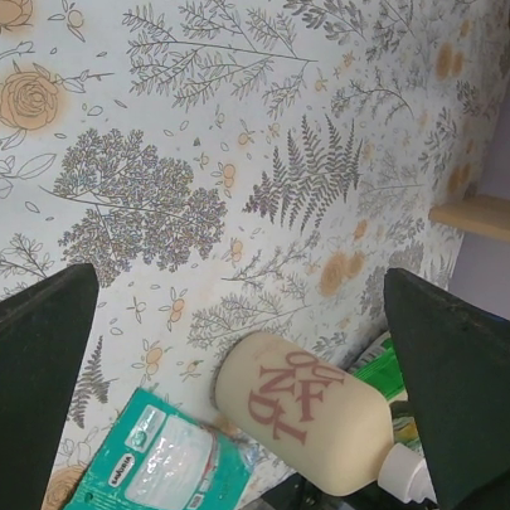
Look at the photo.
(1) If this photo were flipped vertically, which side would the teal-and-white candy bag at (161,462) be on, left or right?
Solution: left
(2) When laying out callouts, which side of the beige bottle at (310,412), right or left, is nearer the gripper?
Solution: left
